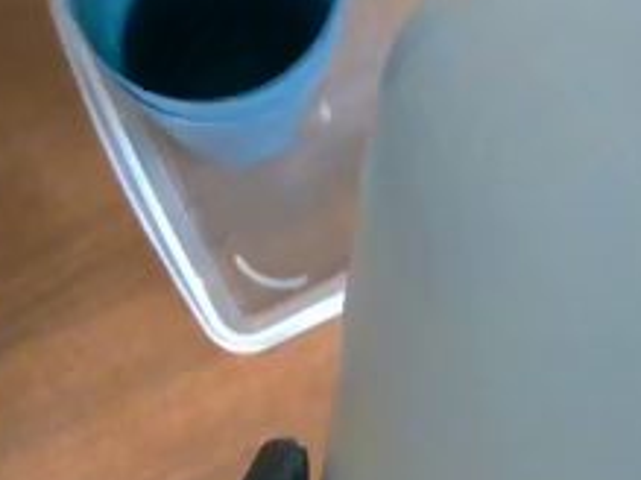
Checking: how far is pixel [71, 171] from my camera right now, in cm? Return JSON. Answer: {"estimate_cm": 49.7}
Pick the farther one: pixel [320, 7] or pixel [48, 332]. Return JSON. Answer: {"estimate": "pixel [48, 332]"}
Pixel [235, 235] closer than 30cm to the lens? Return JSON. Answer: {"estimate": false}
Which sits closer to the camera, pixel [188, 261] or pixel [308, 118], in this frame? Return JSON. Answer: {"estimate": "pixel [188, 261]"}
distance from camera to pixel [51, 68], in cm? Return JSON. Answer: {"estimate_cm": 50.0}
